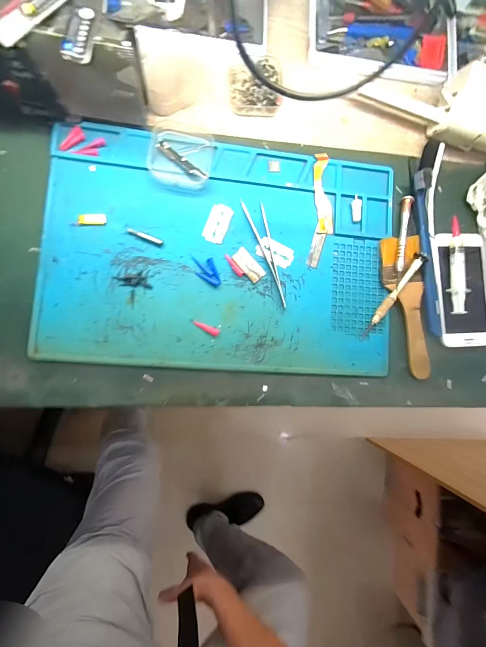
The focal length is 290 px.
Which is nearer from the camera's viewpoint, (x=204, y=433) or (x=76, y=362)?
(x=76, y=362)

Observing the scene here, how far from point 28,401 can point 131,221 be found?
8.12 inches

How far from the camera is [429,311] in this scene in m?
0.334

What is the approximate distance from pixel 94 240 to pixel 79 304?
0.068 meters

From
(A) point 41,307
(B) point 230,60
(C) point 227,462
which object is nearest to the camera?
(A) point 41,307

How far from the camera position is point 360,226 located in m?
0.335

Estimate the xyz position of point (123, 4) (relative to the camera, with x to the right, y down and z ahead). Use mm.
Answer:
(-130, -348, 314)

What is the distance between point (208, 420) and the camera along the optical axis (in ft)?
3.532

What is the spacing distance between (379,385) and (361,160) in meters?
0.270

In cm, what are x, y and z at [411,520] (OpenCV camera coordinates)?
(56.8, 66.6, 97.3)

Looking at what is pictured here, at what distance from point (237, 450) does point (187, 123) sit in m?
1.027

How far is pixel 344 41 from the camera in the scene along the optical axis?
35.2cm

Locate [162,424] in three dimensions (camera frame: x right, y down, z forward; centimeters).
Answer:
(-28.6, 35.9, 102.4)

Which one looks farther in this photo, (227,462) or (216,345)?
(227,462)

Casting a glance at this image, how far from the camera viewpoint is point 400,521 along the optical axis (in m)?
1.028

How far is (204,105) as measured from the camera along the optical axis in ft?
1.078

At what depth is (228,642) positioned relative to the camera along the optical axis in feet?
1.309

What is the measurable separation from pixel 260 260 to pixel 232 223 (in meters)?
0.051

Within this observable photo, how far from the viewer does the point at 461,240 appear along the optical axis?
336 millimetres

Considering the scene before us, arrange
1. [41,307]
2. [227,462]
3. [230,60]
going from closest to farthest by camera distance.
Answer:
1. [41,307]
2. [230,60]
3. [227,462]

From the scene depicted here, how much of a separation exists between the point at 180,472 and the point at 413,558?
2.724ft

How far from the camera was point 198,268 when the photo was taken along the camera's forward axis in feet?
1.014

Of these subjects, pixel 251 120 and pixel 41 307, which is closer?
pixel 41 307
